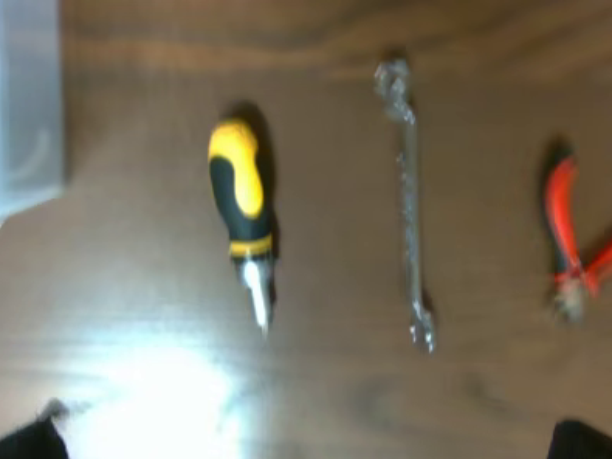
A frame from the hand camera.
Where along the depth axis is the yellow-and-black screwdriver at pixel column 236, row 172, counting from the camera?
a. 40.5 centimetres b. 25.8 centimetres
b.
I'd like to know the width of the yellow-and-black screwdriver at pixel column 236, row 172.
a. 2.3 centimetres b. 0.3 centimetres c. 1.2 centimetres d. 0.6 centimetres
a.
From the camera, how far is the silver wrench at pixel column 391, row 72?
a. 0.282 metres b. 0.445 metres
a.
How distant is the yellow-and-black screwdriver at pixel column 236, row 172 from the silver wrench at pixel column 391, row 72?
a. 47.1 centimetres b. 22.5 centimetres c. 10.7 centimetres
c.
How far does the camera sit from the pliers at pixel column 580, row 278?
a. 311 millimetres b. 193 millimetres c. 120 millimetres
a.
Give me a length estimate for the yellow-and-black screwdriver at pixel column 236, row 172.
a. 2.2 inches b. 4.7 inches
b.
